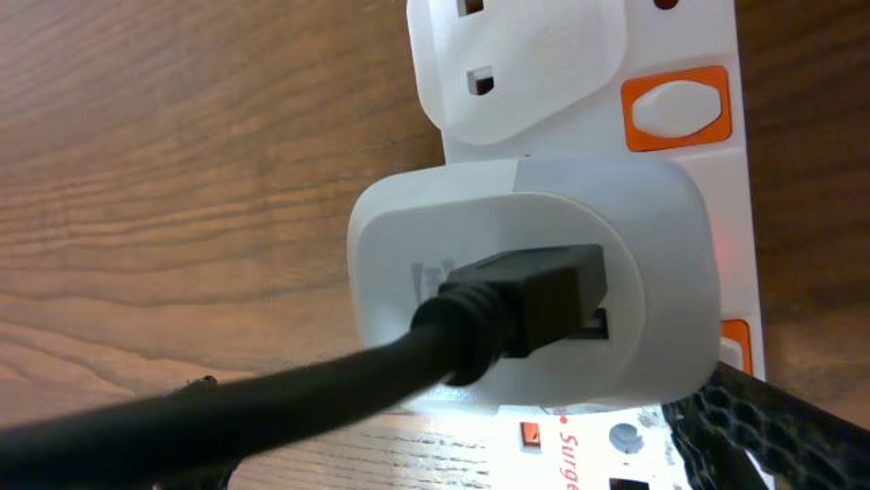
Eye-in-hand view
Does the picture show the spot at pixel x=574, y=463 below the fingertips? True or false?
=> True.
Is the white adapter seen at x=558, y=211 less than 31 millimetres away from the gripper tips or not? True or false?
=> false
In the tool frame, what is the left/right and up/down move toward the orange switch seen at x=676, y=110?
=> Go 5.1 centimetres right and 5.8 centimetres up.
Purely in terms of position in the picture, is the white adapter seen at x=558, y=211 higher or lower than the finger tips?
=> The white adapter seen at x=558, y=211 is higher in the picture.
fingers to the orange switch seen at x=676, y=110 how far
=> 8.1 centimetres in a straight line.
